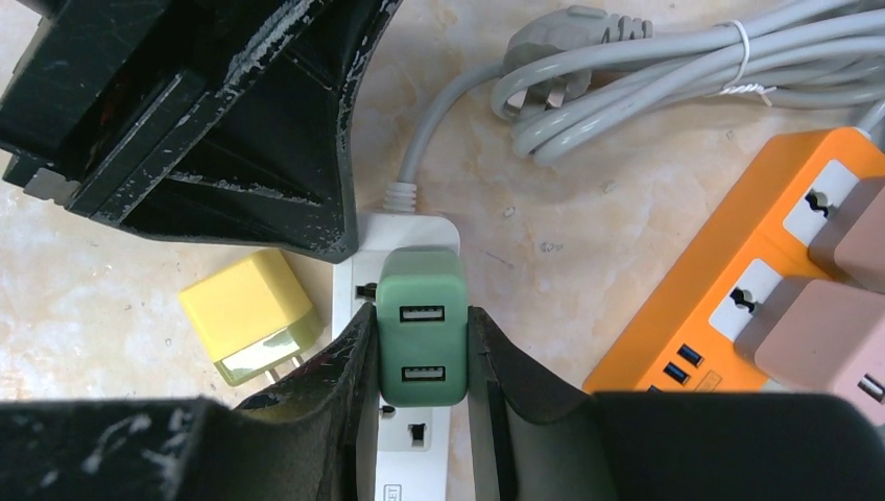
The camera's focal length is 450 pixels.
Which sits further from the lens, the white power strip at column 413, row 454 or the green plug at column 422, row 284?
Looks like the white power strip.
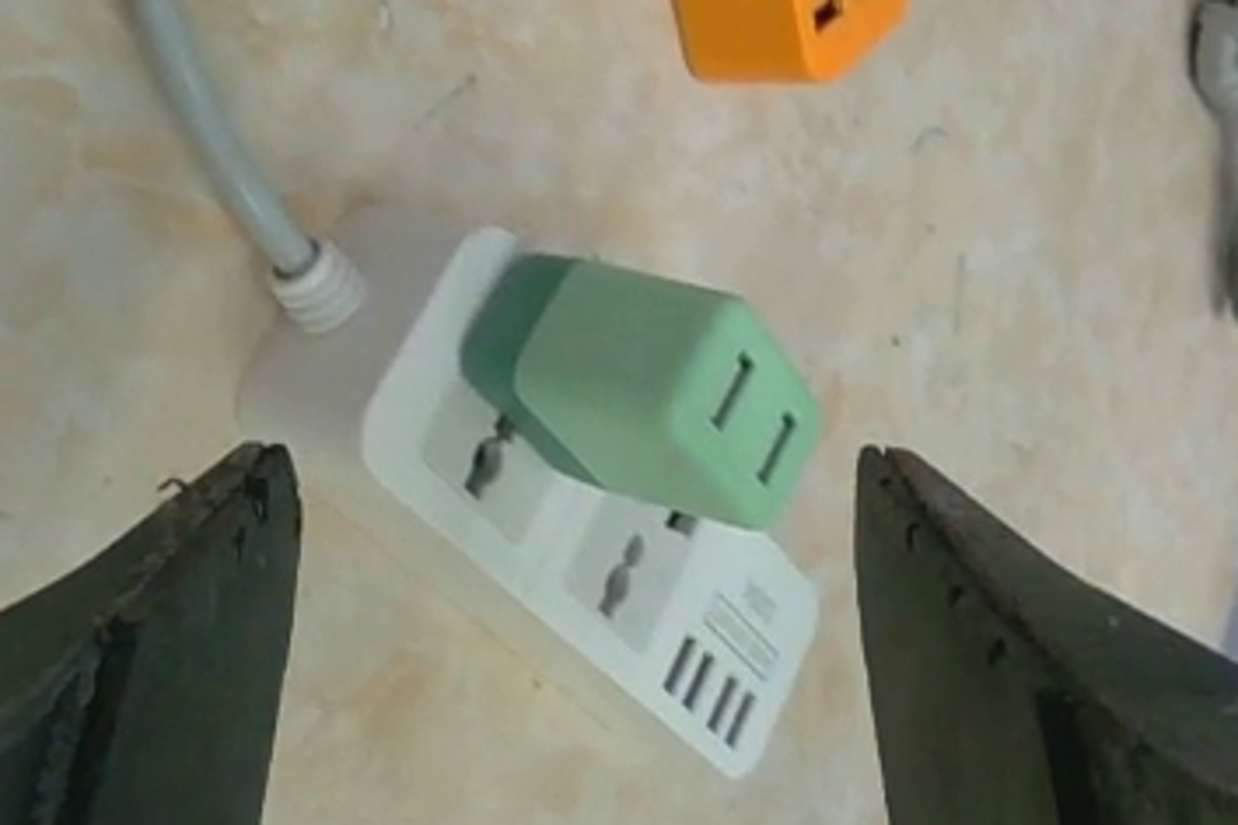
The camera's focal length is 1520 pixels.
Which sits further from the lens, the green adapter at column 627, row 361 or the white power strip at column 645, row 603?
Looks like the white power strip.
